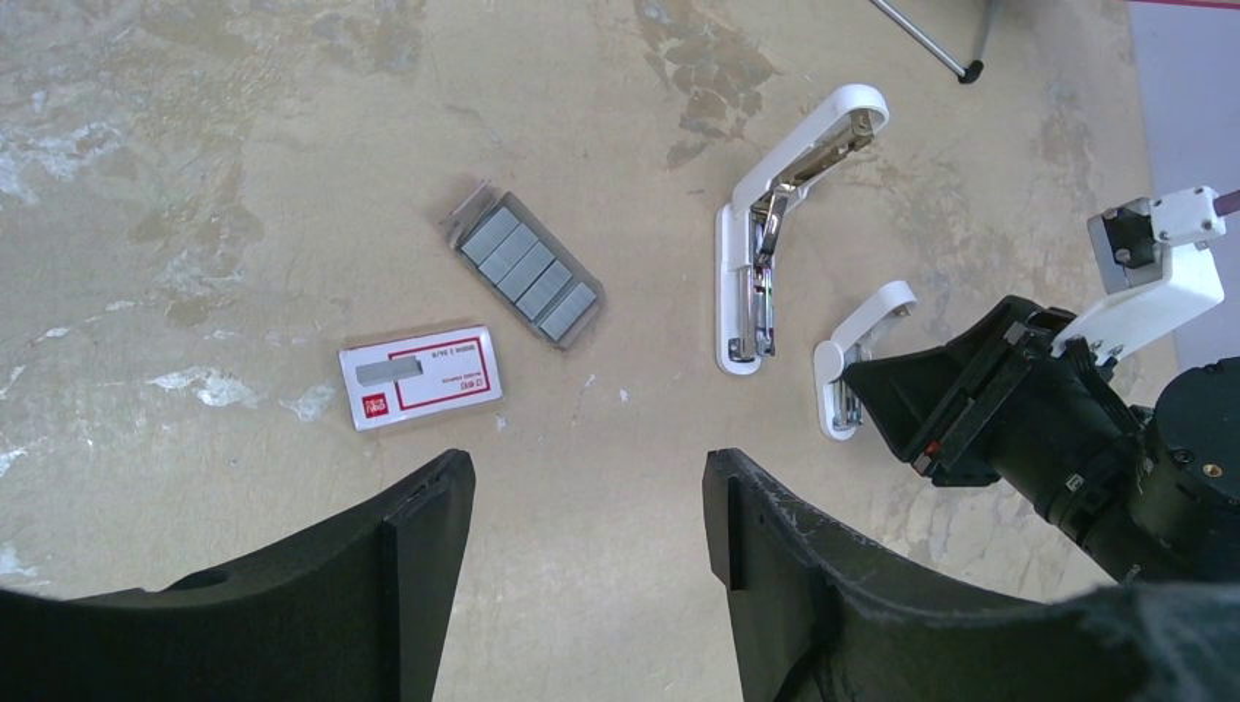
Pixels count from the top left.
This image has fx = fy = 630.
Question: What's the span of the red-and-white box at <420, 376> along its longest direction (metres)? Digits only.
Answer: 0.068

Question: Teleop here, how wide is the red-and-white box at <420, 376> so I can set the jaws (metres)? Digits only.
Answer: 0.036

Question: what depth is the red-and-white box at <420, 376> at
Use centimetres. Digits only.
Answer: 29.1

